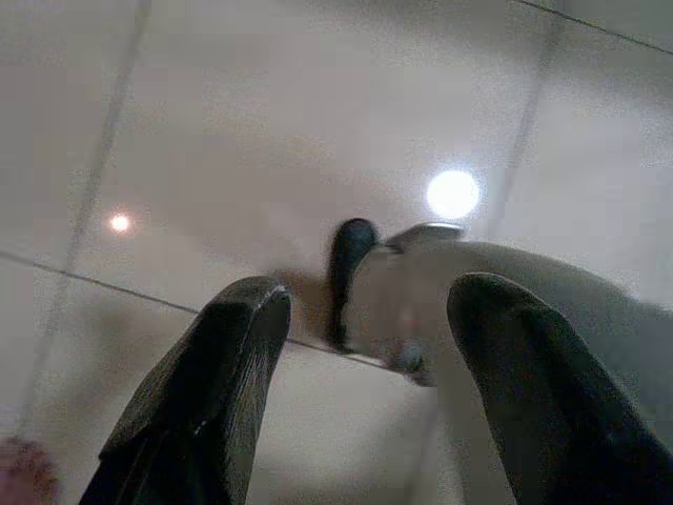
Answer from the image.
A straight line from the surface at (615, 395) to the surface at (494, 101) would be 63 centimetres long.
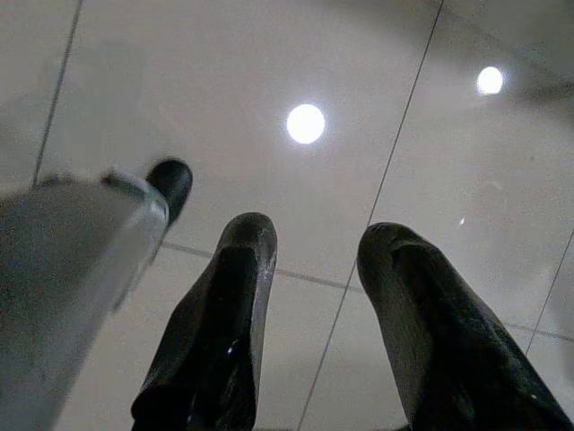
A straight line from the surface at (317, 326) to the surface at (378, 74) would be 51 centimetres long.
